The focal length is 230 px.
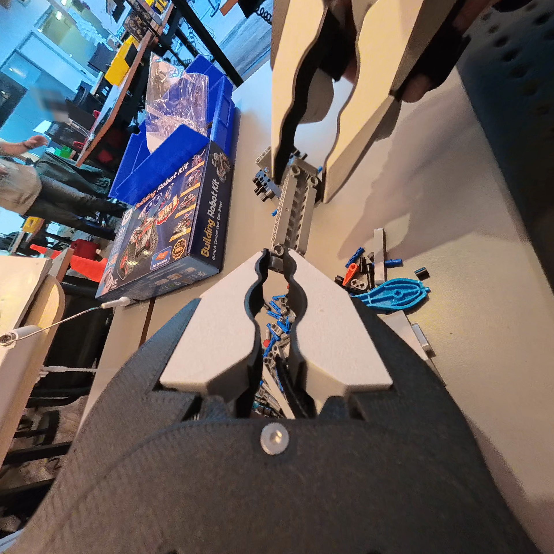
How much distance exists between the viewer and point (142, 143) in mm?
603

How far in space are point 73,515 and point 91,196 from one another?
368.9cm

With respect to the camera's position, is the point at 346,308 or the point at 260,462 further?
the point at 346,308

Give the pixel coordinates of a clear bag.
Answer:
(177, 99)

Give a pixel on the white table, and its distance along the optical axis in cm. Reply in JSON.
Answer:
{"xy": [434, 209], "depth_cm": 20.0}

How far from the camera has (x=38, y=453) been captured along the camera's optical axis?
1326 millimetres

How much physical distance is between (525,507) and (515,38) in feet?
1.075

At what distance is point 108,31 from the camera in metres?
4.115

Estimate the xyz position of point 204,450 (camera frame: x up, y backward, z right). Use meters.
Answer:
(-0.035, -0.047, -0.015)

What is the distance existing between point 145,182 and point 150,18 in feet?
9.884

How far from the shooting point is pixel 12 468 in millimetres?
2420

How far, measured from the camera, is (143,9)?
2163 millimetres

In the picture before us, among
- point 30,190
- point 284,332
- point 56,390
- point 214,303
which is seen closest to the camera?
point 214,303

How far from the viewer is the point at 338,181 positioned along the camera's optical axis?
14.8 centimetres

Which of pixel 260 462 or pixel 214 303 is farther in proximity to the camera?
pixel 214 303

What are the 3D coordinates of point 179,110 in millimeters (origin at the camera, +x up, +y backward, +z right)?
(342, -477, -200)

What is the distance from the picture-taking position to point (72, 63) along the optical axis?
15.187ft

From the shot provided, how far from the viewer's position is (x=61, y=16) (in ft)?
14.492

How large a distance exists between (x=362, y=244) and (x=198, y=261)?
212 mm
